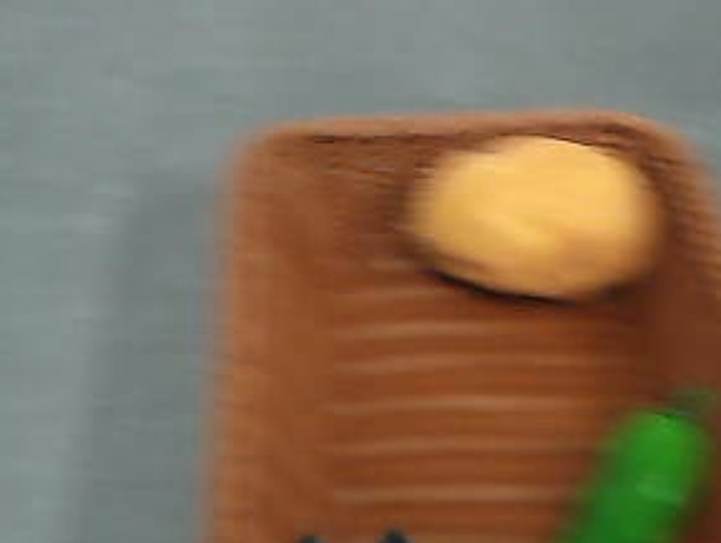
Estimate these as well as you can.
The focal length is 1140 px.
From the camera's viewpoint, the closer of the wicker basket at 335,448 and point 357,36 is the wicker basket at 335,448.
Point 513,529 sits 40.5 cm from the camera.
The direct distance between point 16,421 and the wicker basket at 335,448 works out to 13.4 cm.
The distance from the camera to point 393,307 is 49.2 cm.
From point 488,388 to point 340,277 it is 9.1 cm.
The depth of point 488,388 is 45.5 cm.
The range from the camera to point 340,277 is 50.8 cm.
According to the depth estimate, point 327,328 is 48.1 cm from the camera.
